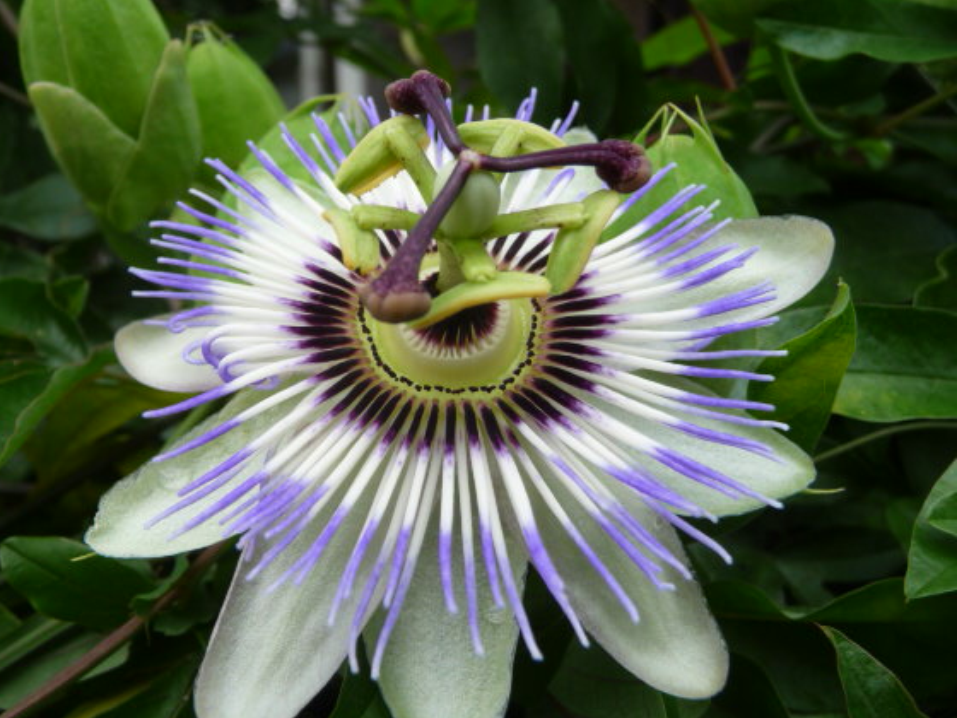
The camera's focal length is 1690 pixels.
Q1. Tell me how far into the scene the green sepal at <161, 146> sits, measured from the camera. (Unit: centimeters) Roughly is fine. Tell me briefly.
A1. It's roughly 22 centimetres from the lens.

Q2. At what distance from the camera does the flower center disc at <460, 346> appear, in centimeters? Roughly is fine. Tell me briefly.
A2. It's about 18 centimetres away.

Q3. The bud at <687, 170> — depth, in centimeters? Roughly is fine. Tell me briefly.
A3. 19 centimetres or so.

